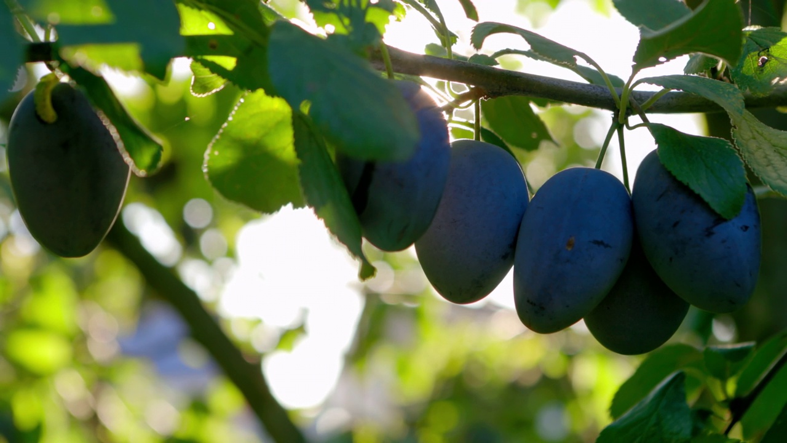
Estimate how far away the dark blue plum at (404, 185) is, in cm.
42.2
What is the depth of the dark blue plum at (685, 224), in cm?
44.4
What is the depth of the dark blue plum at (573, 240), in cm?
44.5
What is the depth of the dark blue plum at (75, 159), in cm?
45.7
